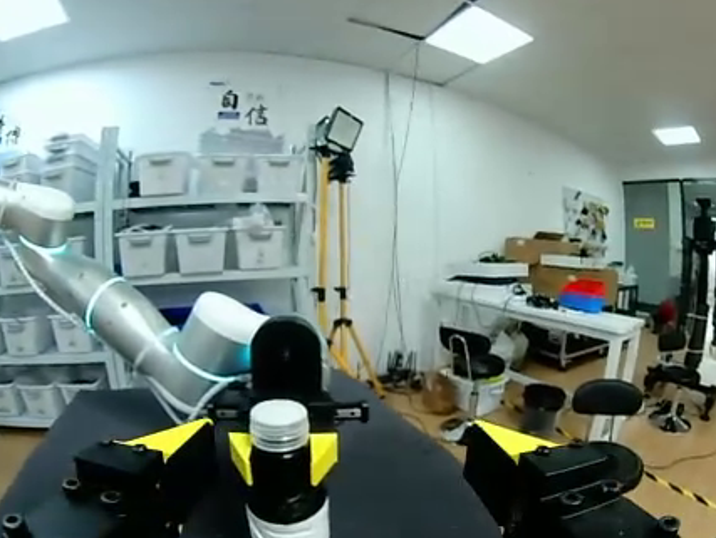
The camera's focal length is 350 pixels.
What is the depth value of the surface at (529, 205)? Round it. Answer: 10 ft
Determine whether the surface at (284, 14) is positioned at a distance of less than 4 ft from the camera. (Y/N) Answer: N
Any idea how far the surface at (341, 76) is from the surface at (529, 205)? Round it. Answer: 7 ft
How far away does the surface at (341, 76) sit from the point where this was shot? Round it. Answer: 8 ft
Check whether the distance from the camera to the surface at (351, 242) is below 20 ft. (Y/N) Answer: Y
Tell me which of the surface at (306, 299) and the surface at (555, 399) sits nearer to the lens. Answer: the surface at (555, 399)
